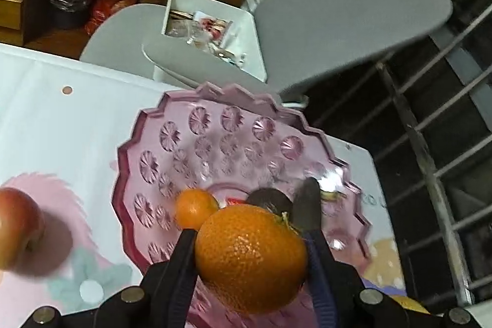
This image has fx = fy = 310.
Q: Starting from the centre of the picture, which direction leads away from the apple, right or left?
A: Right.
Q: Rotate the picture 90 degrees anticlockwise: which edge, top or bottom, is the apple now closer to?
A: Bottom.
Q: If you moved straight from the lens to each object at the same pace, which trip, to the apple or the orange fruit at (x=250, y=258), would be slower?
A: The apple.
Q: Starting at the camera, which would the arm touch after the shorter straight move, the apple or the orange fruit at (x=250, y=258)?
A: The orange fruit.
